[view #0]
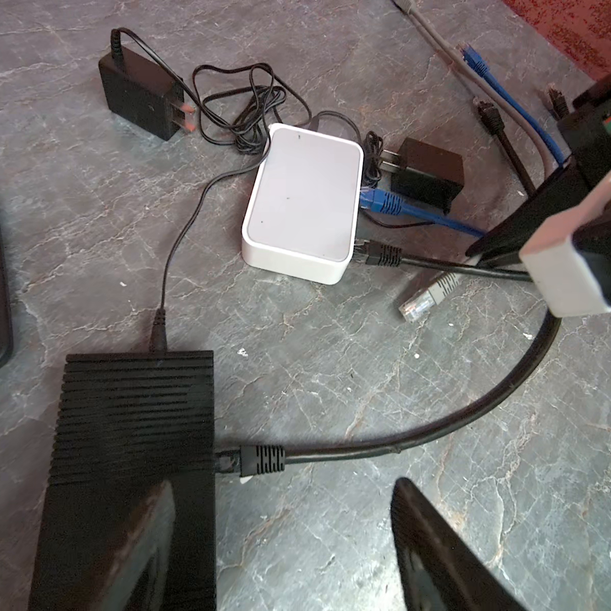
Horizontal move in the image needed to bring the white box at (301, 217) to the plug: left.
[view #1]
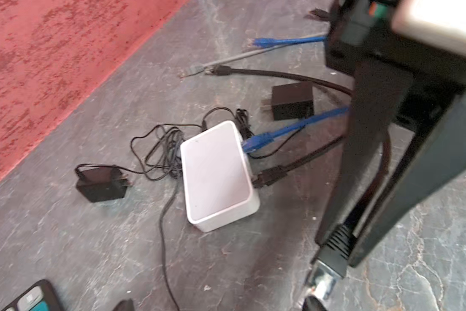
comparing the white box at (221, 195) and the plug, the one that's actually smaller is the plug.
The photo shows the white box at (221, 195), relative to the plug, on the right.
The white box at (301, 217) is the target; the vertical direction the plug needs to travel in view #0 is down.
